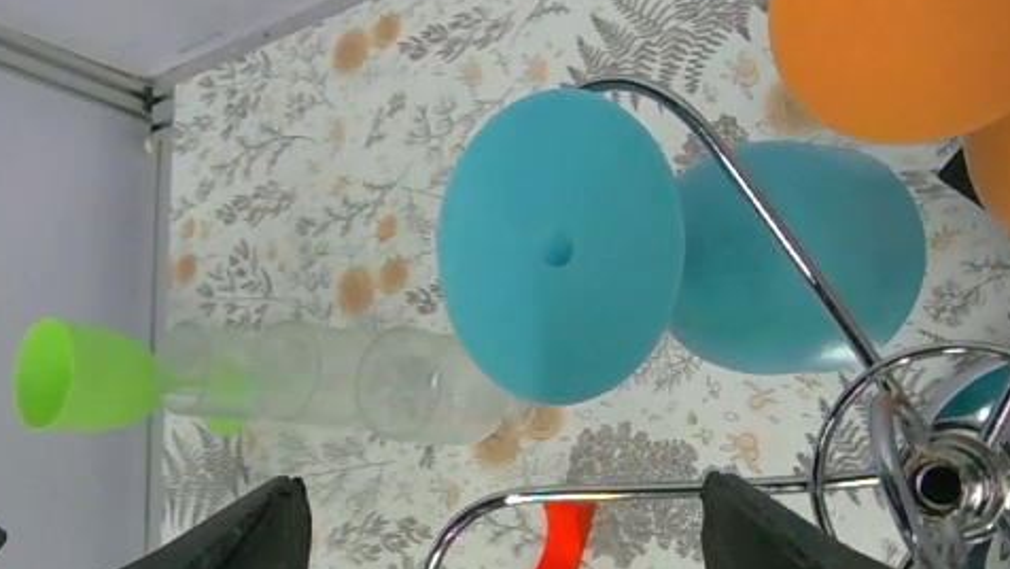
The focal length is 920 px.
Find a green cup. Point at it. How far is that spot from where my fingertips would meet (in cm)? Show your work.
Where the fingertips would meet: at (502, 497), depth ≈ 14.9 cm
Green cup: at (77, 374), depth ≈ 64.8 cm
Ahead = object depth - fingertip depth = 64.8 - 14.9 = 49.9 cm
Right of the fingertips ≈ -30.4 cm
Down from the fingertips ≈ -2.5 cm
Straight-line distance = √(ahead² + right² + down²) = √(49.9² + (-30.4)² + (-2.5)²) = 58.5 cm
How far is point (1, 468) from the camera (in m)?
0.82
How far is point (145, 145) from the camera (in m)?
0.95
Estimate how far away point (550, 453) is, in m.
0.61
